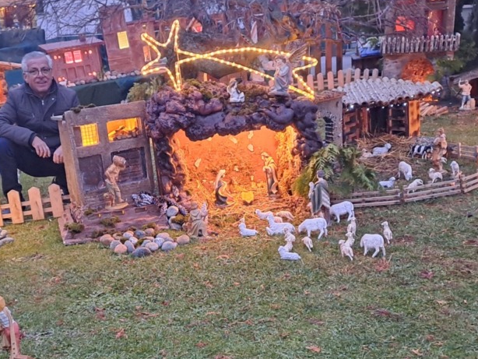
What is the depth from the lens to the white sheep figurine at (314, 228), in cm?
382.8
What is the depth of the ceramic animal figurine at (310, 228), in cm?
382.8
